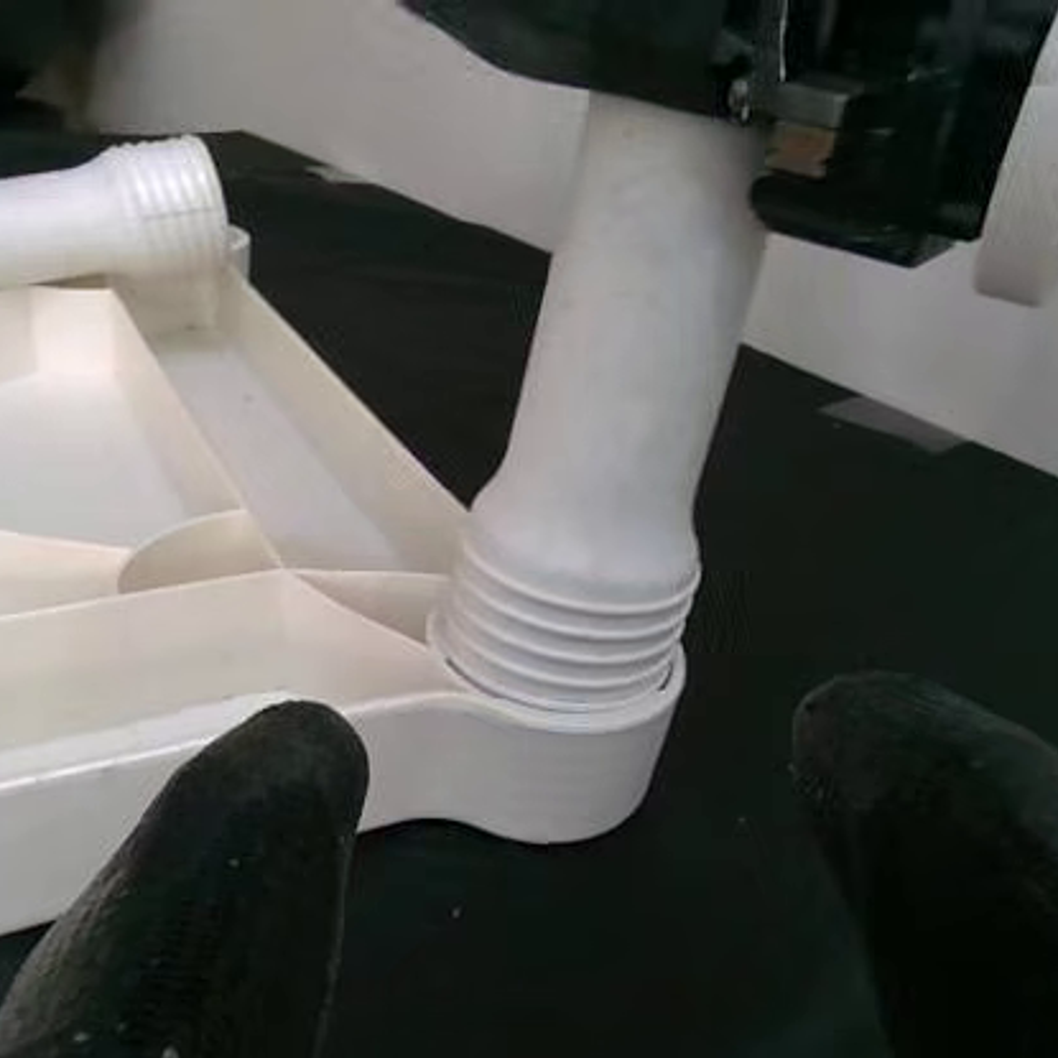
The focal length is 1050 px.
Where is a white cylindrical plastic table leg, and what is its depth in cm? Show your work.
Location: (577, 567)
Opposite edges: (534, 703), (712, 121)
Apparent size = √((712 - 534)² + (703 - 121)²) = 609 px
Actual size ≈ 12.0 cm
Distance from the camera = focal length × actual size / apparent size = 1050 × 12.0 / 609 = 20.7 cm
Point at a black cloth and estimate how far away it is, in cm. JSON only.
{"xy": [618, 1031], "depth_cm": 21.1}
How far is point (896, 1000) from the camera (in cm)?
8.1
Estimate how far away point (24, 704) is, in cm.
24.1
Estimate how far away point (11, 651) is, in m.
0.234
